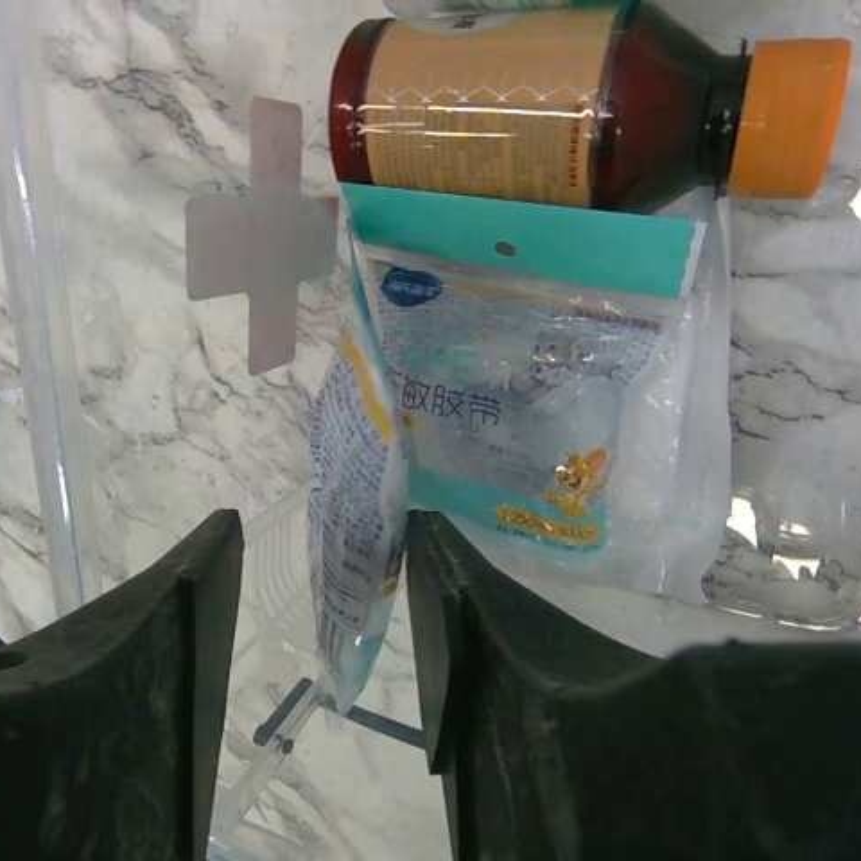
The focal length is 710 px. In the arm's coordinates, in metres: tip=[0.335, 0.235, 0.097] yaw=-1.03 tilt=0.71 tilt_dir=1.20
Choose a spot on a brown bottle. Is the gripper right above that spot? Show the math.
Brown bottle: at (607, 108)
Going straight down, the gripper lands at: (324, 520)
Gap right in the picture ≈ 0.044 m
Gap up in the picture ≈ 0.081 m
Picture right, in the arm's axes = (cos(yaw), sin(yaw)) = (cos(-1.03), sin(-1.03)) = (0.515, -0.857)
Picture up, in the arm's axes = (-sin(yaw), cos(yaw)) = (0.857, 0.515)
Move = gap right × picture right + gap up × picture up = 0.044 × (0.515, -0.857) + 0.081 × (0.857, 0.515) = (0.092, 0.004) m
Goal = tip + move = (0.335, 0.235) + (0.092, 0.004) = (0.427, 0.239) m
Distance to move = √(0.092² + 0.004²) = 0.092 m
Lined up (within 0.02 m)? 0.092 ≥ 0.02, so no
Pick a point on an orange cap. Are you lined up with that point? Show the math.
Orange cap: at (797, 79)
Going straight down, the gripper lands at: (324, 520)
Gap right in the picture ≈ 0.075 m
Gap up in the picture ≈ 0.086 m
Picture right, in the arm's axes = (cos(yaw), sin(yaw)) = (cos(-1.03), sin(-1.03)) = (0.515, -0.857)
Picture up, in the arm's axes = (-sin(yaw), cos(yaw)) = (0.857, 0.515)
Move = gap right × picture right + gap up × picture up = 0.075 × (0.515, -0.857) + 0.086 × (0.857, 0.515) = (0.112, -0.020) m
Goal = tip + move = (0.335, 0.235) + (0.112, -0.020) = (0.447, 0.215) m
Distance to move = √(0.112² + (-0.020)²) = 0.114 m
Lined up (within 0.02 m)? 0.114 ≥ 0.02, so no
